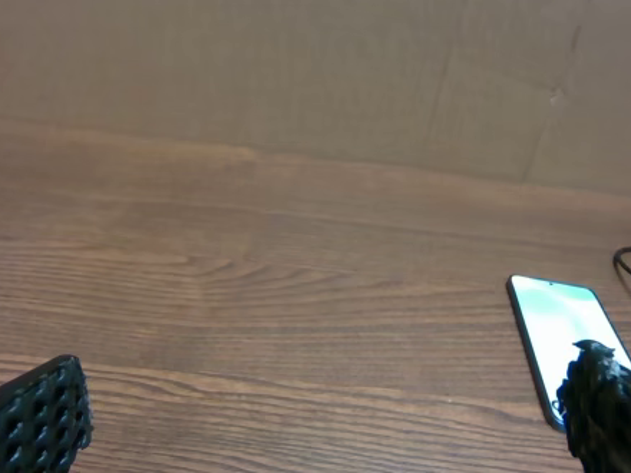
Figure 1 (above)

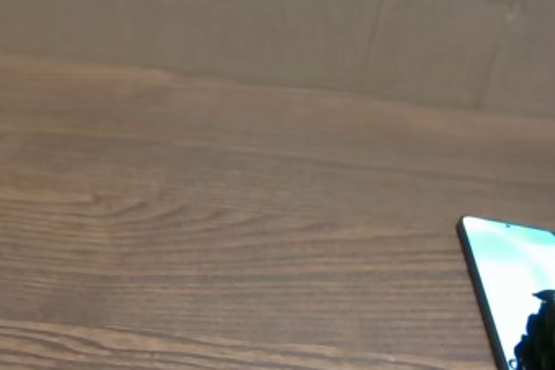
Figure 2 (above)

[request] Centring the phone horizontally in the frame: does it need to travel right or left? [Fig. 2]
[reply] Left
